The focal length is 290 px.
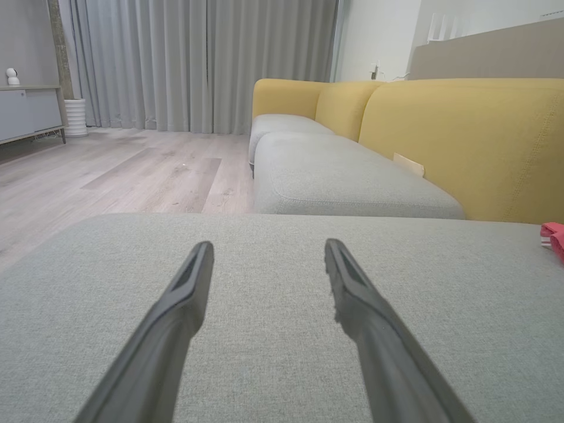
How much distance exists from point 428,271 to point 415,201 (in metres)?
0.46

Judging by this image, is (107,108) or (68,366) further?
(107,108)

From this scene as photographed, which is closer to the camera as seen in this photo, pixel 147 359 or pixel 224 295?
pixel 147 359

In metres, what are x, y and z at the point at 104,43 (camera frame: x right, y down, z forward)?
(-2.102, -1.999, 3.304)

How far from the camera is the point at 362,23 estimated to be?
267.0 cm

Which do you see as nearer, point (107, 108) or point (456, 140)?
point (456, 140)

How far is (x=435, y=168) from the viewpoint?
1021 millimetres

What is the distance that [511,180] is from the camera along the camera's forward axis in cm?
74.2

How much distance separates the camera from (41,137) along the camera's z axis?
2.75 metres

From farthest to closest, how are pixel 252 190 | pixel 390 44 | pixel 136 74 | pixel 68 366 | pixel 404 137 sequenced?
pixel 136 74 > pixel 390 44 > pixel 252 190 > pixel 404 137 > pixel 68 366

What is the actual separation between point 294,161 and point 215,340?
32.28 inches

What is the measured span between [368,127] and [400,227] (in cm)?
127.5

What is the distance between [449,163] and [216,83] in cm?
332.3

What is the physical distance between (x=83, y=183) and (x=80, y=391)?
182.0 centimetres

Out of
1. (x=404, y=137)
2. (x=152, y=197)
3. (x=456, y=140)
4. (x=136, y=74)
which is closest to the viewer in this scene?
(x=456, y=140)

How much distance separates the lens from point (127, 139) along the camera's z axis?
2985 mm

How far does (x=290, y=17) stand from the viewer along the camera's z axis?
3.44m

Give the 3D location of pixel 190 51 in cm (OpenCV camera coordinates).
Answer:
(-109.9, -192.6, 343.6)

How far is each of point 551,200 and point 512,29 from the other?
0.81 m

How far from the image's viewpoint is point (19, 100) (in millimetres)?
1971

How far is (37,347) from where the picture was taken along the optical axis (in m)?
0.23

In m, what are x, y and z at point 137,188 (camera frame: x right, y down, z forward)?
(-0.848, -0.134, 1.645)

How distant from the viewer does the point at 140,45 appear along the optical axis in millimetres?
3356
